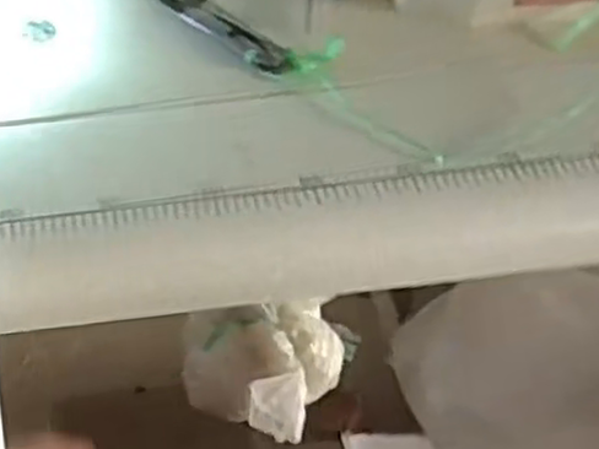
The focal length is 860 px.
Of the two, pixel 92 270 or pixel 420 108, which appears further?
pixel 420 108

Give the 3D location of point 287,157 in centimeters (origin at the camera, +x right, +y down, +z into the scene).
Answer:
(-0.8, -3.3, 44.8)

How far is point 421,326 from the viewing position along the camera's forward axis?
99.5cm

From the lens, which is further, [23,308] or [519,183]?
[519,183]

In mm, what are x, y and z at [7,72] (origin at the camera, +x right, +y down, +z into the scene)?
(-157, -83, 455)

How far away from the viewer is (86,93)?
46.1 cm

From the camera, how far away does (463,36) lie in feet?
1.68

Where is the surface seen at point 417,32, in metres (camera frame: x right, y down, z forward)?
(0.059, -0.102, 0.511)

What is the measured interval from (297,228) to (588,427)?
0.53 m

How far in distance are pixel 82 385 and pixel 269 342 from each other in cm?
42.9

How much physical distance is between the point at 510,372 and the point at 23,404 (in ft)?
1.66

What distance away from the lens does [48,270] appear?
39.1 cm

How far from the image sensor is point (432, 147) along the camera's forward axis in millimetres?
462

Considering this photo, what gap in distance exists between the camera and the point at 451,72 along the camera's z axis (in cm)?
49.2

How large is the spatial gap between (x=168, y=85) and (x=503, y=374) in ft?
1.85

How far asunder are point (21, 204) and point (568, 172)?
265mm

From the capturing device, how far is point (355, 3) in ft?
1.71

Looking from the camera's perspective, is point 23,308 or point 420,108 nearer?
point 23,308

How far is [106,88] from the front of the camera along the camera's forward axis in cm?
46.6

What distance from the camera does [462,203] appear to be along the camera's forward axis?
450 millimetres

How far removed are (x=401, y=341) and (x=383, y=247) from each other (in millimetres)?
607
